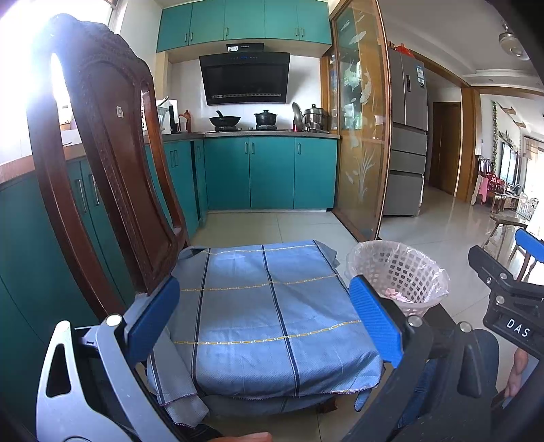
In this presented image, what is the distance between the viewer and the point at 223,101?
6.742ft

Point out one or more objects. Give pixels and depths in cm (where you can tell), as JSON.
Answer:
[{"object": "grey fridge", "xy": [406, 143], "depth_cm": 165.7}, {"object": "blue striped cloth", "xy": [269, 313], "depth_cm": 38.7}, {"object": "glass sliding door", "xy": [360, 136]}]

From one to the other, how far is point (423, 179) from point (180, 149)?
2.394m

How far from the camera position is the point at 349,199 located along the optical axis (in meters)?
1.717

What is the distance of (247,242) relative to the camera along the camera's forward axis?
155.1 centimetres

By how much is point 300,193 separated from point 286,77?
1262mm

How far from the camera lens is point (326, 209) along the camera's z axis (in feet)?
6.931

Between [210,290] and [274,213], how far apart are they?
5.297 feet

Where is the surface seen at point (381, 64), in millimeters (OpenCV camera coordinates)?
(753, -986, 892)

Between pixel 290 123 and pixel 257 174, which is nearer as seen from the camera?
pixel 257 174

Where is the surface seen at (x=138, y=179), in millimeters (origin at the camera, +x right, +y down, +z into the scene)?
(-253, -79, 360)

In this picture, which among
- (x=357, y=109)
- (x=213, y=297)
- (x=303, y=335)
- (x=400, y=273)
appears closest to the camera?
(x=303, y=335)

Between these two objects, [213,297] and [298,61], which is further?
[298,61]

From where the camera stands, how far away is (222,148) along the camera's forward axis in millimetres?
1818

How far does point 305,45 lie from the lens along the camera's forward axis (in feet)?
5.224

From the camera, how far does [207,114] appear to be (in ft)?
7.014

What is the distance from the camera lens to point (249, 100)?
6.808 ft

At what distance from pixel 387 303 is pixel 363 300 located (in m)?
0.016
